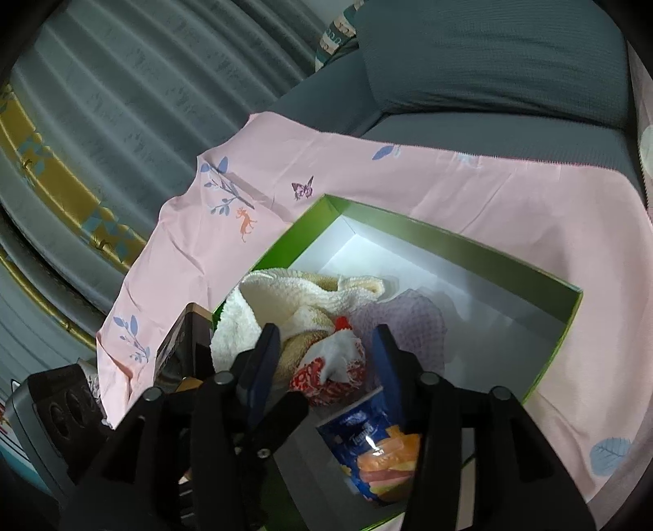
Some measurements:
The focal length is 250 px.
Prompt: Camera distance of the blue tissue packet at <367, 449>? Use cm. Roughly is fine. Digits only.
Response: 11

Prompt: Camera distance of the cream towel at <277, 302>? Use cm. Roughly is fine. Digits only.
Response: 19

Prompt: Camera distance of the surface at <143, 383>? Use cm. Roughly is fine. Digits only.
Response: 52

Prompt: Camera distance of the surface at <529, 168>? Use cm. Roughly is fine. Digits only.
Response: 20

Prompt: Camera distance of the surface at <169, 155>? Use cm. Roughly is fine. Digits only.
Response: 82

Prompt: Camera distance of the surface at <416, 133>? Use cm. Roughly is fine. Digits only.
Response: 43

